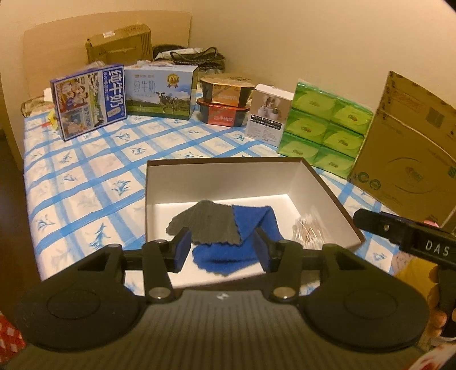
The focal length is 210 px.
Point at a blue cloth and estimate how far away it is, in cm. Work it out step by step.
Location: (224, 258)
Edges: (205, 269), (272, 208)
Size in the image = sqrt((272 - 205)**2 + (269 - 208)**2) = 91 px
True size ~ 16.7 cm
Distance from the camera = focal length * true size / size in the image = 210 * 16.7 / 91 = 38.5 cm
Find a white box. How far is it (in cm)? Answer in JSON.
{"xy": [271, 103], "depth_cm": 65.7}
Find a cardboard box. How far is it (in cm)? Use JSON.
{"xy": [127, 45], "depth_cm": 104.0}
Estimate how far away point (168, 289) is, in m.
0.059
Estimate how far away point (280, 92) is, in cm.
66.6
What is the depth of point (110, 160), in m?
0.548
